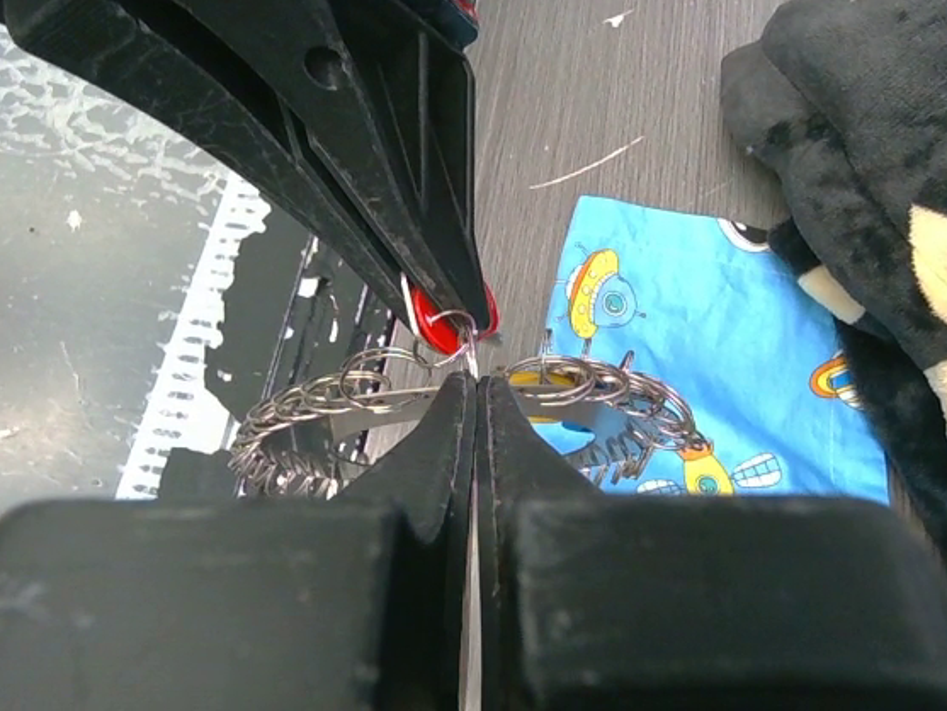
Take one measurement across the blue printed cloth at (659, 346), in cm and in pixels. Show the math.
True size ~ 15.7 cm
Edges: (553, 342), (840, 354)
Size in pixels = sqrt((840 - 553)**2 + (354 - 342)**2) = 287 px
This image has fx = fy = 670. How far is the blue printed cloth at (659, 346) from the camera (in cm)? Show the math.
Distance = focal length * true size / size in pixels = 670 * 15.7 / 287 = 36.7 cm
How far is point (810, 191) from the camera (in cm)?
31.6
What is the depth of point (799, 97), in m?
0.333
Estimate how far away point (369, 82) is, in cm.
16.3
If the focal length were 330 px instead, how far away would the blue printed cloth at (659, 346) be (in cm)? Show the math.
Distance = focal length * true size / size in pixels = 330 * 15.7 / 287 = 18.1 cm
